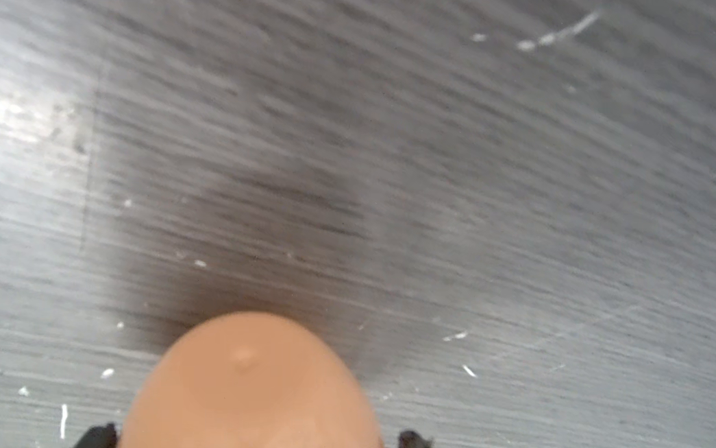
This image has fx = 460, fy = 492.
Operator: camera to pixel <399, 303> distance pls
In centimetres, please. Number only.
Robot: 11
Operator: How far is pixel <534, 168> from me, looking through this camera (centimetres)? Number only.
Robot: 9
Operator: Please report the distance between the lens and pixel <180, 197>. In centimetres, please. Number only.
Robot: 8
Operator: Find the distance between pixel <674, 132> and the camera. In centimetres, please. Number only.
Robot: 9
Operator: How far from pixel <399, 303> is pixel <180, 197> (centimetres)? Number only.
Robot: 5
Operator: Tell me the distance from the viewpoint to pixel <87, 442>. In centimetres, please. Number only.
Robot: 8
